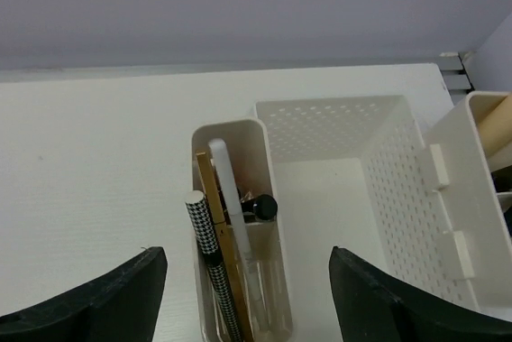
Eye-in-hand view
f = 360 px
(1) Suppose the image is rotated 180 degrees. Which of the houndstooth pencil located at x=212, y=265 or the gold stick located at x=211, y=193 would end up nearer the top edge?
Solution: The houndstooth pencil
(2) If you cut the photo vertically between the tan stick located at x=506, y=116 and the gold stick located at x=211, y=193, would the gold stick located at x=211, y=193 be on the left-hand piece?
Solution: Yes
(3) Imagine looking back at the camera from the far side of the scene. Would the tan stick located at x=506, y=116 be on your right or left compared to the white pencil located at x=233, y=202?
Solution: Left
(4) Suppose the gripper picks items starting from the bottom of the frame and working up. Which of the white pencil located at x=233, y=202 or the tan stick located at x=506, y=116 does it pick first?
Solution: The white pencil
